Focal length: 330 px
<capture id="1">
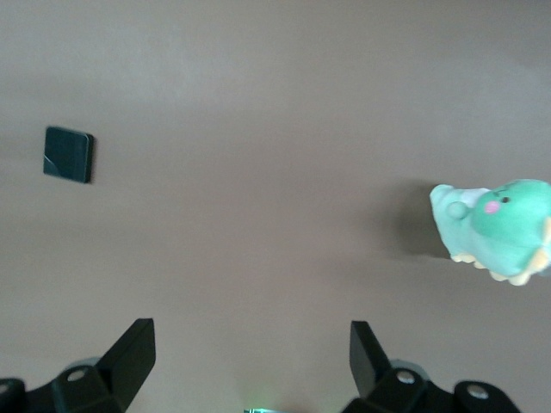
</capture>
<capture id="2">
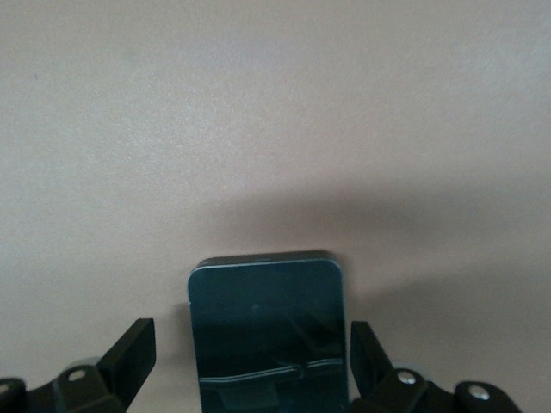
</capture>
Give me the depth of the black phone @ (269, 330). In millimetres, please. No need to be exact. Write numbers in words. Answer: one hundred fifty-six millimetres
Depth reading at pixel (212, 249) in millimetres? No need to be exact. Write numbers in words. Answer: one hundred sixty-nine millimetres
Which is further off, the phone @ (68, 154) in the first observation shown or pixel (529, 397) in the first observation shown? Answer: pixel (529, 397) in the first observation shown
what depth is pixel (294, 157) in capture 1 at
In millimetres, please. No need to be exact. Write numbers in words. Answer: five hundred fifty-two millimetres
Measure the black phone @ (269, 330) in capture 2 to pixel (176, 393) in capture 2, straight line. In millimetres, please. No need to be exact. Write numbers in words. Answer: sixty-seven millimetres
